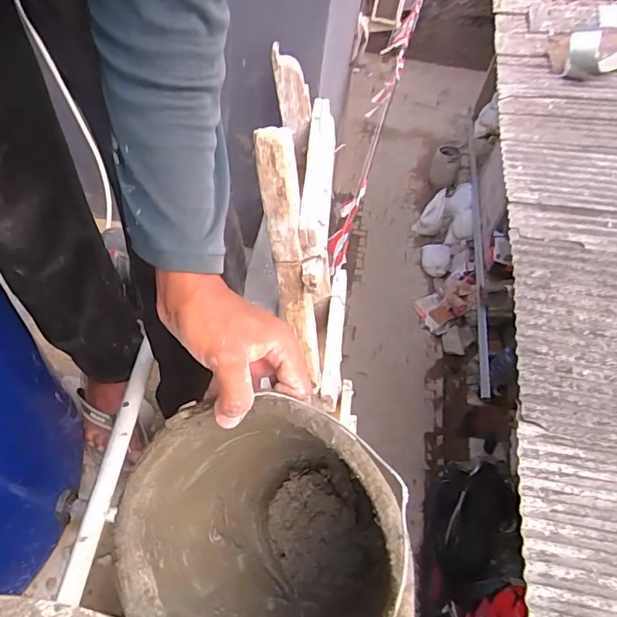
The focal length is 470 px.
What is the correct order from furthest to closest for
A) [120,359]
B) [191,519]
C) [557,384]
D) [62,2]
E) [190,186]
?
[557,384] > [120,359] > [191,519] > [62,2] > [190,186]

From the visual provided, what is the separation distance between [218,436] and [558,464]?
5.513ft

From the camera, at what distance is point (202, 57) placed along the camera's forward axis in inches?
13.14

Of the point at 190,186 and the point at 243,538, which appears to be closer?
the point at 190,186

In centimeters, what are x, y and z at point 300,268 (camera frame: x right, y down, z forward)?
(-2.0, -6.0, 83.7)

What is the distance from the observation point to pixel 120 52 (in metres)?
0.317

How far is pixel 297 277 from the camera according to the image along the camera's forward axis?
0.850 meters

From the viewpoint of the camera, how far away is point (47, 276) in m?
0.663

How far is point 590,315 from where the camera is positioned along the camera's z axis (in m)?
2.153

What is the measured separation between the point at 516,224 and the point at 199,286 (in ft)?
8.059

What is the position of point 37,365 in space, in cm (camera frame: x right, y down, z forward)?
(-42.8, 9.4, 70.1)

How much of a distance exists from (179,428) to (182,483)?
0.078m

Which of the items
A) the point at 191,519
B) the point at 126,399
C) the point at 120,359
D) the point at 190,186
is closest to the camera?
the point at 190,186

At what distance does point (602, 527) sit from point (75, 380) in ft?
5.523

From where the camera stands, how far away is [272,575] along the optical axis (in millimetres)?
459

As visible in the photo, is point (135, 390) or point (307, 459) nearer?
point (307, 459)

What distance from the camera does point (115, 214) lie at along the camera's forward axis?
1.008 metres

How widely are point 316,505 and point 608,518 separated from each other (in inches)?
61.78

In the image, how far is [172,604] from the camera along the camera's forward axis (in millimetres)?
380

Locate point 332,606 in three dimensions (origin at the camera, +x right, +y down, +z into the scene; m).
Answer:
(0.022, 0.298, 0.425)

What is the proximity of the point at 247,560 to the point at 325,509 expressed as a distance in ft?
0.352

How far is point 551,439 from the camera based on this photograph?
5.749 ft

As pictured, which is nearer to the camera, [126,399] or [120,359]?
[126,399]
